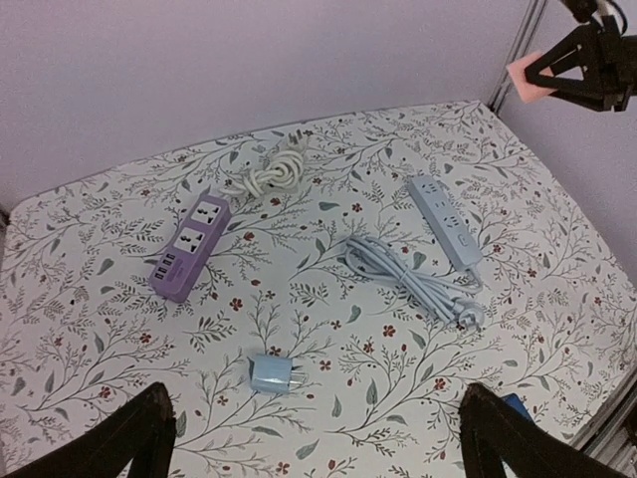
From the camera's view, is the gripper positioned to the right of the pink plug block at [530, 92]?
no
in this photo, which way does the purple power strip have to slide to end up at the pink plug block at [530, 92]: right or left?
right
Which is true of the purple power strip compared with the pink plug block at [530, 92]: it is farther from the camera, or it is closer to the camera?
farther
